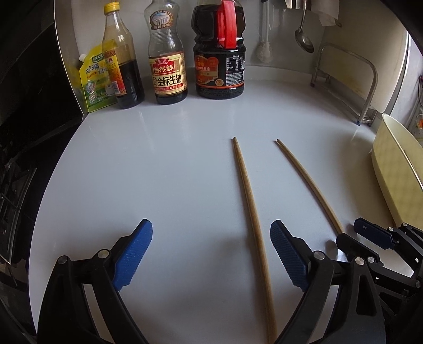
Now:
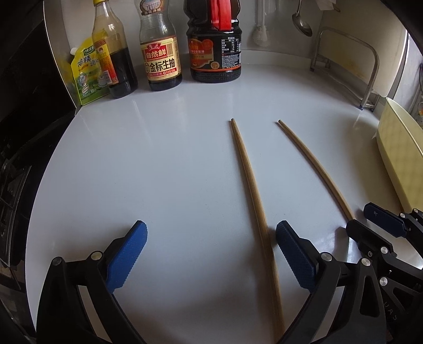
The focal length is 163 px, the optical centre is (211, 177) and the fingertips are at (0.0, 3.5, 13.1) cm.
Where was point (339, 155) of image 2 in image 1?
[332, 172]
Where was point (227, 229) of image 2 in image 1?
[226, 236]
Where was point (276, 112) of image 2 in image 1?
[275, 129]
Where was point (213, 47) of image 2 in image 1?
[218, 65]
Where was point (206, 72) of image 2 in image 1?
[211, 88]
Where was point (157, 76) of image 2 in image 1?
[163, 90]
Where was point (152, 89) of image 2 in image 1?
[158, 102]
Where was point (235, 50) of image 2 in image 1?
[239, 68]
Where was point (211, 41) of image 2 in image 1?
[216, 59]
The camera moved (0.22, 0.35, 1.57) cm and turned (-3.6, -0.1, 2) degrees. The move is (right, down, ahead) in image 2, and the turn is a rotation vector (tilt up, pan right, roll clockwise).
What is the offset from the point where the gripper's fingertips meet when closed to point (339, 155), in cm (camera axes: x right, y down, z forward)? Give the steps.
In image 1: (332, 172)
Lens distortion: too large to triangulate
Depth ≈ 15.4 cm
Right of the camera ≈ 15.8 cm
Down from the camera ≈ -2.7 cm
From the fingertips = (right, down, depth) - fingertips = (15.8, -2.7, 15.4) - (0.0, 3.5, 13.1) = (15.8, -6.2, 2.3) cm
Would closing now pinch that exact spot? no
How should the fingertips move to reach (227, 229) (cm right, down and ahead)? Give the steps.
In image 1: (226, 236)
Lens distortion: small
With the camera's turn undone = (226, 236) rotated by (3.6, 0.1, -2) degrees = (228, 224)
Disparity in y = 224 - 229 = -5 px, too small to triangulate
Depth ≈ 11.7 cm
Right of the camera ≈ 1.2 cm
Down from the camera ≈ 3.9 cm
From the fingertips = (right, down, depth) - fingertips = (1.2, 3.9, 11.7) - (0.0, 3.5, 13.1) = (1.2, 0.4, -1.4) cm
Would closing now pinch that exact spot? yes
